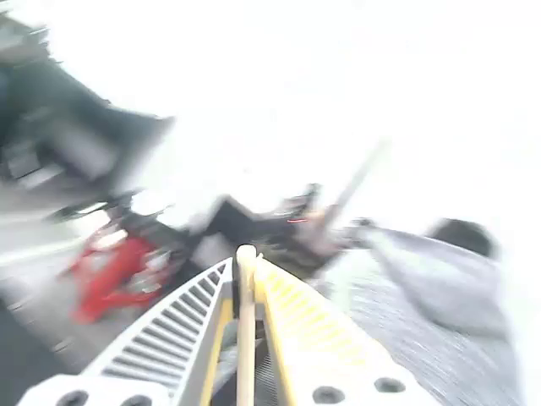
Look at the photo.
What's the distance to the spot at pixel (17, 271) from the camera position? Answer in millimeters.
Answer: It's 1537 mm away.
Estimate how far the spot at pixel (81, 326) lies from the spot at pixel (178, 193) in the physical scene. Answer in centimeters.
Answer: 100.0 cm
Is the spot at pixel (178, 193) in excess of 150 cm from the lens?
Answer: yes
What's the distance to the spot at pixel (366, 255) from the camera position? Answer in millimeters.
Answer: Somewhere near 846 mm.
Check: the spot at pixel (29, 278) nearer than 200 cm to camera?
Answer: yes
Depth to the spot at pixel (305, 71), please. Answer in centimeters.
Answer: It's roughly 207.3 cm from the lens.
